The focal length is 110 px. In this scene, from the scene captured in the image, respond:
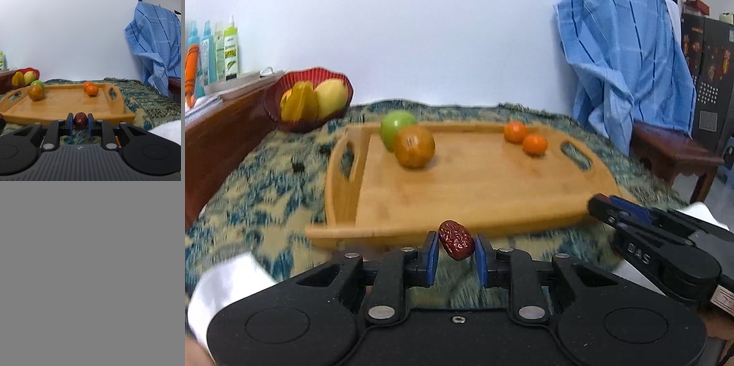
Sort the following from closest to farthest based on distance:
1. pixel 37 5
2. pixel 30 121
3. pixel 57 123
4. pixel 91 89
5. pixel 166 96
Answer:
pixel 57 123 → pixel 30 121 → pixel 91 89 → pixel 166 96 → pixel 37 5

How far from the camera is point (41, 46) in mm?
738

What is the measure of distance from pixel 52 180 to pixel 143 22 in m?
0.882

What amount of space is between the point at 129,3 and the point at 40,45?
825 millimetres

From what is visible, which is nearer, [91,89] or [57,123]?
[57,123]

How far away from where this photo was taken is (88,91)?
347 millimetres

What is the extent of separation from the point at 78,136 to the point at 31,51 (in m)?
0.826

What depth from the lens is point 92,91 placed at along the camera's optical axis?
34.0 cm

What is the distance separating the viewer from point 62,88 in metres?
0.438

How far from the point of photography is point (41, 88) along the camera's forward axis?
1.088 feet

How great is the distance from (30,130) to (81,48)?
0.758m

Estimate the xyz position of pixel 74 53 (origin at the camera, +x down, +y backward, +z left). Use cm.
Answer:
(-27.2, -76.1, 11.4)

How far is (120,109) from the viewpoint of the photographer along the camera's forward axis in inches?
8.95

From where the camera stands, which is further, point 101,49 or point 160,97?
point 101,49

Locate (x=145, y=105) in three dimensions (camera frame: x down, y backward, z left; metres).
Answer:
(0.044, -0.296, -0.167)

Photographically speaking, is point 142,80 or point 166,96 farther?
point 142,80

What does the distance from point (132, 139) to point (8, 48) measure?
1.099m

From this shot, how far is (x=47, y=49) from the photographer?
0.746m

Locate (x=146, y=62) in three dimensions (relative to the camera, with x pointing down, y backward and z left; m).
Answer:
(-0.200, -0.701, -0.417)

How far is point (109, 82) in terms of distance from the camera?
0.616 m

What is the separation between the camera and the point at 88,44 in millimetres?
744

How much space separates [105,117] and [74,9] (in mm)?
834

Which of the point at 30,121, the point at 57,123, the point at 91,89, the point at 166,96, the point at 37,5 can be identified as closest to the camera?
the point at 57,123
